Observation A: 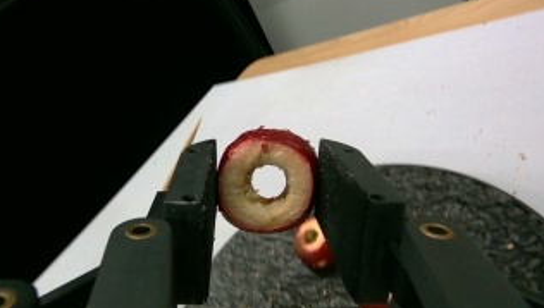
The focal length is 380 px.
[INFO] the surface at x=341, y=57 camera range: 45.8 cm
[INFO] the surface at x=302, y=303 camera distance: 21.7 cm
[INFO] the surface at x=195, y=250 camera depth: 7.4 cm
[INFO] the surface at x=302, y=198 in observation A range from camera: 10.5 cm
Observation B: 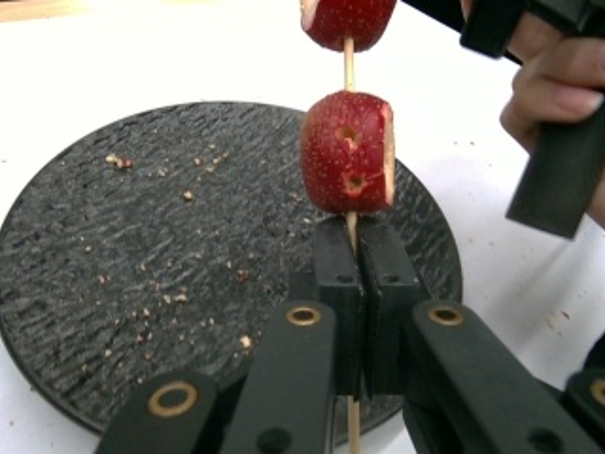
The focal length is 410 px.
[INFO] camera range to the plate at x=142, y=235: 19.7 cm
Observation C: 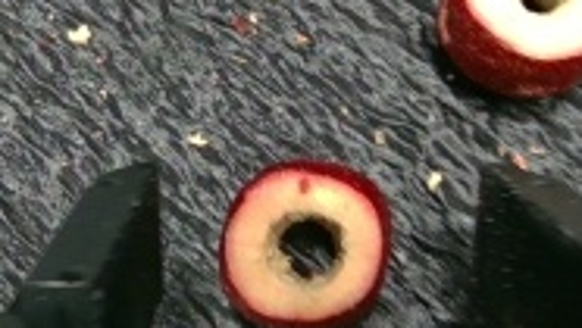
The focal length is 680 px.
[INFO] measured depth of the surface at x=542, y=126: 13.2 cm
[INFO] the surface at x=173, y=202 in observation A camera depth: 7.3 cm
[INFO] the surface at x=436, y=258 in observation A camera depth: 6.4 cm
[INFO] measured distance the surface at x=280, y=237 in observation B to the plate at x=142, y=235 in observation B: 6.7 cm
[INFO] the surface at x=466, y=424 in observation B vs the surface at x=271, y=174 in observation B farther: the surface at x=271, y=174 in observation B
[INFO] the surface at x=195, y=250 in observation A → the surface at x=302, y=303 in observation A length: 16.1 cm
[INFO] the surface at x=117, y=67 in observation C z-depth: 14.0 cm
